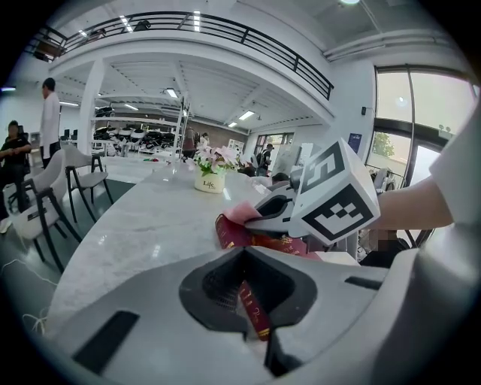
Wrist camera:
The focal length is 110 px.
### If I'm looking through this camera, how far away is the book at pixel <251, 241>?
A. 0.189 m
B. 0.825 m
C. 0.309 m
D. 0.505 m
A. 0.189 m

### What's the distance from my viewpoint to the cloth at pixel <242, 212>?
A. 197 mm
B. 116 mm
A. 197 mm

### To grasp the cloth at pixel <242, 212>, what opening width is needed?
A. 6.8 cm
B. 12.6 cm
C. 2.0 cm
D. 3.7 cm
D. 3.7 cm

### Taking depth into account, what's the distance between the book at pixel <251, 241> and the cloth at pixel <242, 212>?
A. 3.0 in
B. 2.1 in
B. 2.1 in

